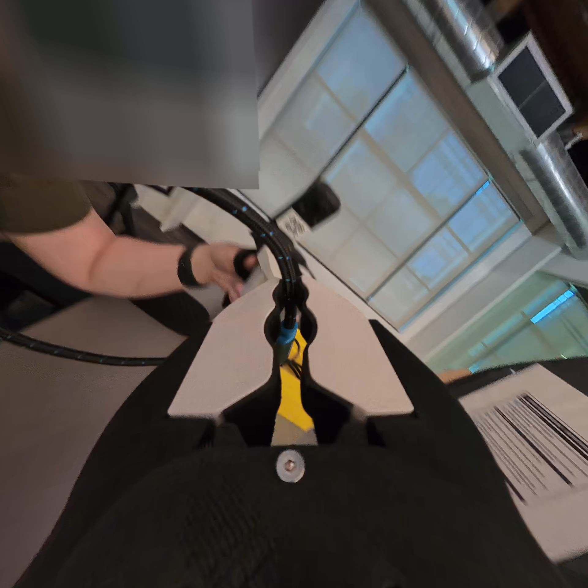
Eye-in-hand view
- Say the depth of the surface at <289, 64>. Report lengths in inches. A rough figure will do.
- 94 in from the camera.
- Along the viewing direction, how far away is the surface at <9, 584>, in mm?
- Close to 187 mm.
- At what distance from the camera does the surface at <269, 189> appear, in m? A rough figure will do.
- It's roughly 2.83 m from the lens.
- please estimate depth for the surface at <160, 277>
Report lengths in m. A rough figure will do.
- 0.37 m from the camera.
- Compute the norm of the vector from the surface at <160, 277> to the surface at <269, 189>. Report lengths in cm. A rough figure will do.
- Roughly 274 cm.
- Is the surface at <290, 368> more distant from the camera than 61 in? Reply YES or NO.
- NO
